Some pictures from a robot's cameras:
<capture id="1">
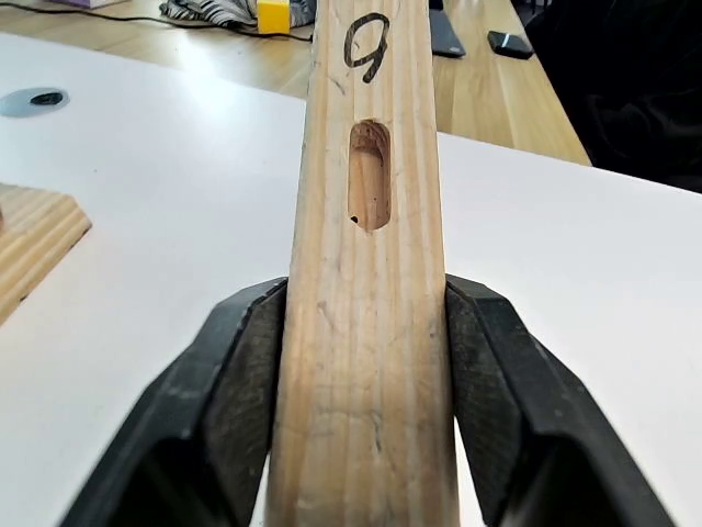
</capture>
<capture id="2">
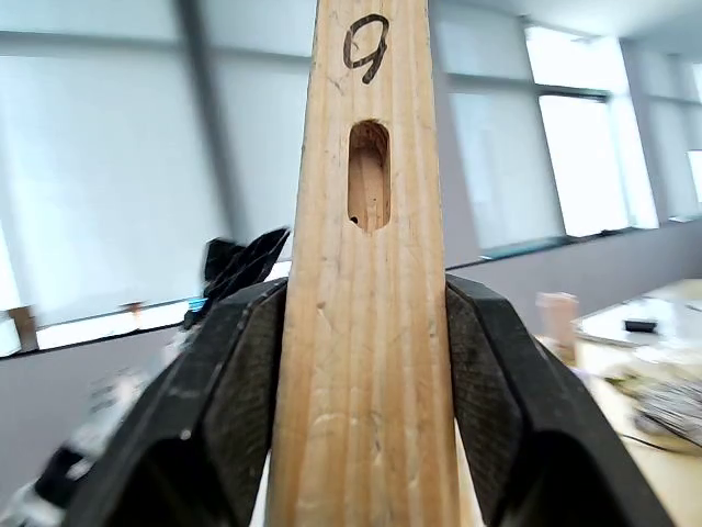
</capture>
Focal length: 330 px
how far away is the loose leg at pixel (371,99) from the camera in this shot Roughly 0.100 m from the viewpoint.
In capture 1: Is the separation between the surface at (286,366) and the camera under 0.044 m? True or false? False
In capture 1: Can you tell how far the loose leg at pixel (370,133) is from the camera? Its depth is about 0.113 m.
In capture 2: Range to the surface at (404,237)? The surface at (404,237) sits about 0.086 m away.
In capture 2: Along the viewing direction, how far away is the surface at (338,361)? Its depth is about 0.075 m.
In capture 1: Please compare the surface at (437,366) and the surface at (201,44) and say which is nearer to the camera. Looks like the surface at (437,366).
